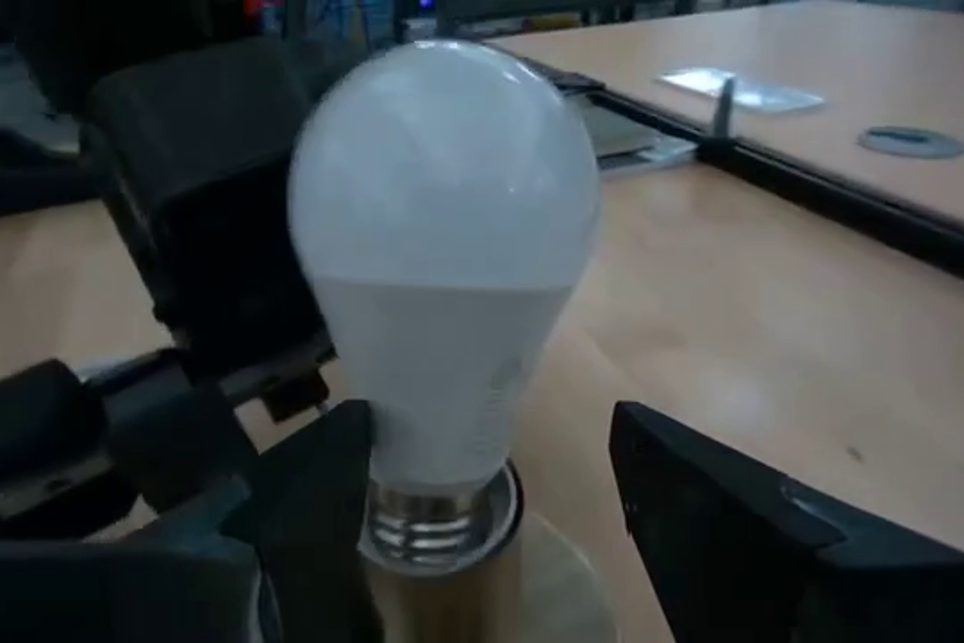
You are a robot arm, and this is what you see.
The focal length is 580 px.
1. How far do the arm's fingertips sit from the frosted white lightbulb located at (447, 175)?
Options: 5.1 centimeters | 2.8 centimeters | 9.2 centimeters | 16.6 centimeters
5.1 centimeters
